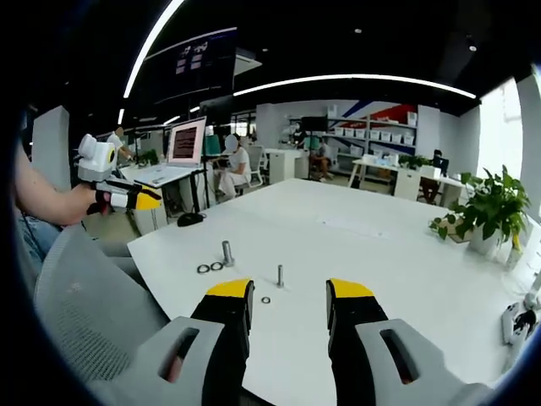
Which is further off, point x=412, y=199 or point x=387, y=165?
point x=387, y=165
Which is further off, point x=186, y=138 or point x=295, y=335?
point x=186, y=138
Which is further off, point x=281, y=123 or point x=196, y=288?
point x=281, y=123
Estimate how far from the lens point x=190, y=283 is. Give it in mm.
345
Distance of point x=295, y=335 relative to point x=190, y=283? Give it in mm.
261
